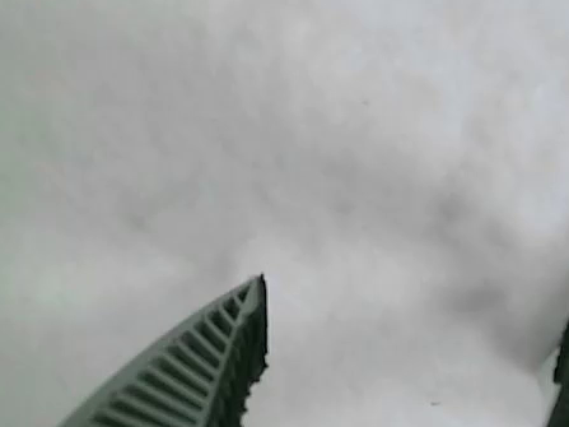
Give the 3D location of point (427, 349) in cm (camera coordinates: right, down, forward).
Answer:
(3.4, 3.3, 13.9)

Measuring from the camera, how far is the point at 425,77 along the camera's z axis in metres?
0.115

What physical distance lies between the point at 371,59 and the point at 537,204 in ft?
0.159

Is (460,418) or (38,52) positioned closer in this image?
(38,52)

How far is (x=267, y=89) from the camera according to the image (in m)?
0.118

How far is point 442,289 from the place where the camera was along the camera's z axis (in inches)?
5.22

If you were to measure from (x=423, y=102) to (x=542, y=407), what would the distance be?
0.083 metres

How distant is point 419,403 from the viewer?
145mm

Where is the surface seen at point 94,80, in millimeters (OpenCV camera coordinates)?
(-39, -27, 119)

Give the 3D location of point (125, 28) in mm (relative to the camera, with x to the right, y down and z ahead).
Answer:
(-32, -37, 115)

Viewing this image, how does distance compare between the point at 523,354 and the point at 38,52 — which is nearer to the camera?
the point at 38,52

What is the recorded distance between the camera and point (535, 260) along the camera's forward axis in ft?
0.422

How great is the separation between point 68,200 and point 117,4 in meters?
0.044

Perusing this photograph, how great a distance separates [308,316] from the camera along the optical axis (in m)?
0.137

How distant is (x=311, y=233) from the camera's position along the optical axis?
0.424ft

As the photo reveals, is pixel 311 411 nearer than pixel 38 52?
No

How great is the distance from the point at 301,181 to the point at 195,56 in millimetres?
34

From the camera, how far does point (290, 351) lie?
14.1 centimetres

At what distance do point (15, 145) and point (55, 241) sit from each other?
2.3 centimetres

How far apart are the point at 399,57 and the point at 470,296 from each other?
0.188 feet

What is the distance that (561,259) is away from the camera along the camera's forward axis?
0.420ft
